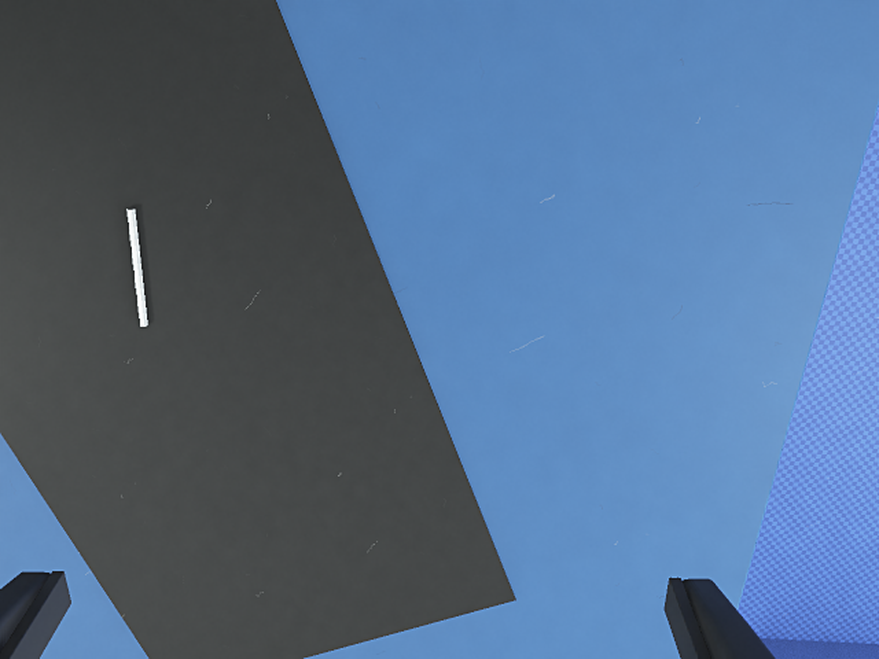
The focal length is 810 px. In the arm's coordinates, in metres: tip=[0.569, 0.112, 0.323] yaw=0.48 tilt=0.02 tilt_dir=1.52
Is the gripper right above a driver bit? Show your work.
Driver bit: at (136, 267)
Where the gripper would land: (412, 187)
Offset right in the image ≈ -0.136 m
Offset up in the image ≈ -0.038 m
Image right, in the arm's axes = (cos(yaw), sin(yaw)) = (cos(0.48), sin(0.48)) = (0.887, 0.462)
Image up, in the arm's axes = (-sin(yaw), cos(yaw)) = (-0.462, 0.887)
Move = offset right × image right + offset up × image up = -0.136 × (0.887, 0.462) + (-0.038) × (-0.462, 0.887) = (-0.103, -0.097) m
Target = tip + move = (0.569, 0.112) + (-0.103, -0.097) = (0.466, 0.015) m
Distance to move = √((-0.103)² + (-0.097)²) = 0.141 m
Lined up (within 0.02 m)? 0.141 ≥ 0.02, so no
